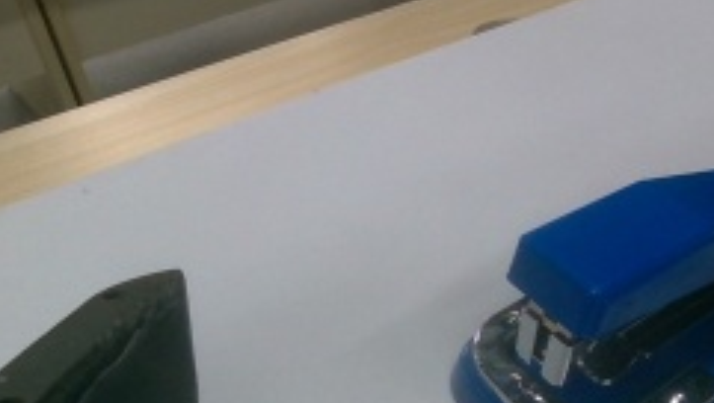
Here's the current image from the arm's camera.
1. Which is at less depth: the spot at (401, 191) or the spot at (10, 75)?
the spot at (401, 191)
